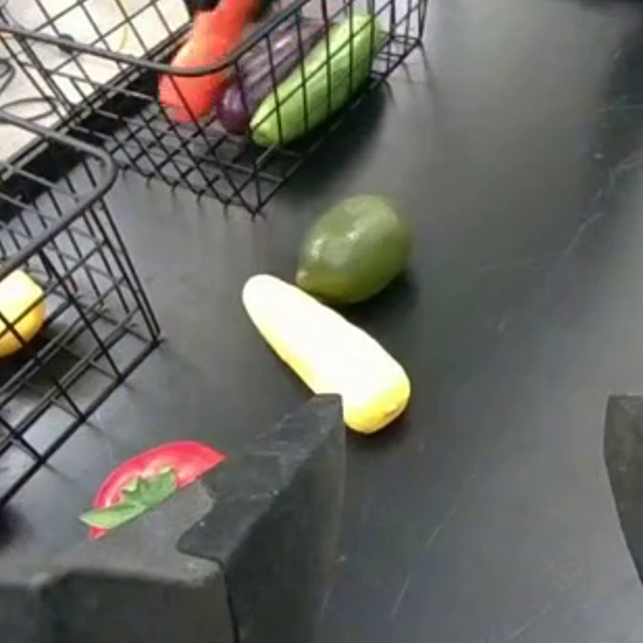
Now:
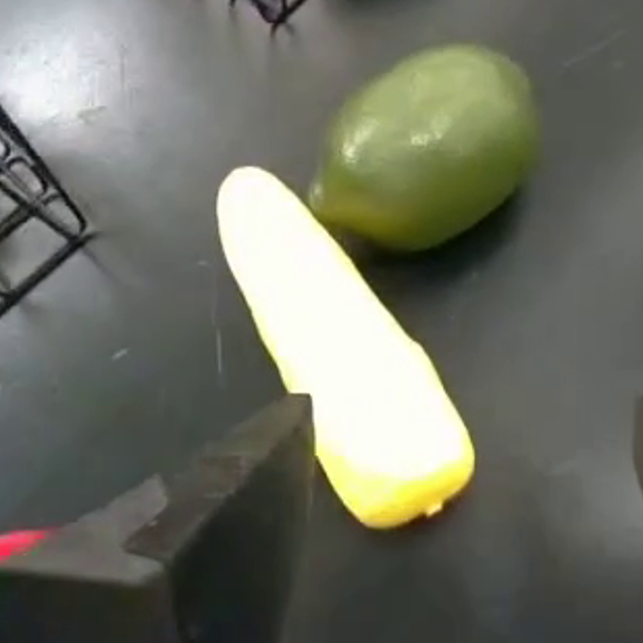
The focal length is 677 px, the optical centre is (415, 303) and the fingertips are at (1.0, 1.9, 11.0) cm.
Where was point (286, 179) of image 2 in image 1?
[280, 277]
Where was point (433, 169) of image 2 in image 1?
[360, 249]
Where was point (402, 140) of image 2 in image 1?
[342, 237]
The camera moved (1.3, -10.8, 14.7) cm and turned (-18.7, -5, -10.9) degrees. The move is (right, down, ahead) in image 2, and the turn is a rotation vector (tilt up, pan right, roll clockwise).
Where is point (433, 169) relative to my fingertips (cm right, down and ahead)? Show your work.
In image 1: (360, 249)
Lens distortion: small
With the camera's turn undone = (360, 249) rotated by (18.7, 5, 10.9) degrees = (452, 9)
Parallax in y = 9 - 169 = -160 px
Pixels from centre = 9 - 303 = -294 px
Depth = (focal length * move down - pixels from centre * move ahead) / parallax = (677 * (-10.8) - (-294) * 14.7) / (-160) = (-7311.6 - (-4321.8)) / (-160) = -2989.8 / (-160) = 18.7 cm
Right of the camera = (x - centre x) * depth / focal length = (433 - 415) * 18.7 / 677 = 0.5 cm
Down from the camera = (y - centre y) * depth / focal length = (169 - 303) * 18.7 / 677 = -3.7 cm
From the fingertips = (right, down, depth) - fingertips = (0.5, -3.7, 18.7) - (1.0, 1.9, 11.0) = (-0.5, -5.6, 7.7) cm
Between the fingers? no
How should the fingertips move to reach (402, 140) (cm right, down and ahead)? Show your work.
In image 1: (342, 237)
Lens distortion: small
With the camera's turn undone = (342, 237) rotated by (18.7, 5, 10.9) degrees = (435, -8)
Parallax in y = -8 - 140 = -148 px
Pixels from centre = -8 - 303 = -311 px
Depth = (focal length * move down - pixels from centre * move ahead) / parallax = (677 * (-10.8) - (-311) * 14.7) / (-148) = (-7311.6 - (-4571.7)) / (-148) = -2739.9 / (-148) = 18.5 cm
Right of the camera = (x - centre x) * depth / focal length = (402 - 415) * 18.5 / 677 = -0.4 cm
Down from the camera = (y - centre y) * depth / focal length = (140 - 303) * 18.5 / 677 = -4.5 cm
From the fingertips = (right, down, depth) - fingertips = (-0.4, -4.5, 18.5) - (1.0, 1.9, 11.0) = (-1.4, -6.4, 7.5) cm
Between the fingers? no
